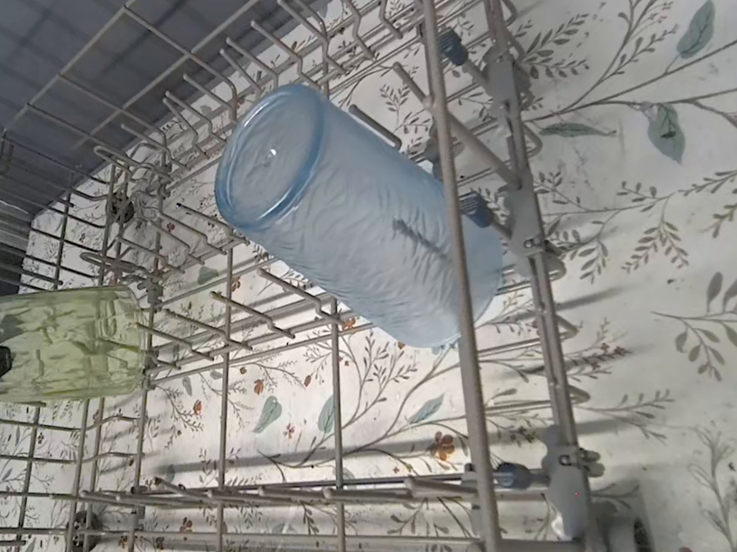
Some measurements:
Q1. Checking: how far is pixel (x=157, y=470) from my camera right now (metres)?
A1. 0.515 m

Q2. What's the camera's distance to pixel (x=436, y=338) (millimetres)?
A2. 327 mm

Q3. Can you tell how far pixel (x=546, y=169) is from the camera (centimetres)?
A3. 37.8 cm

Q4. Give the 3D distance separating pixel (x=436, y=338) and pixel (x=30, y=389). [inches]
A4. 11.0 in

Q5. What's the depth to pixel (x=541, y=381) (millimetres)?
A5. 345 mm

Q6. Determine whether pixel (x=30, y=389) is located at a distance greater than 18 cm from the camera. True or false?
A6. true

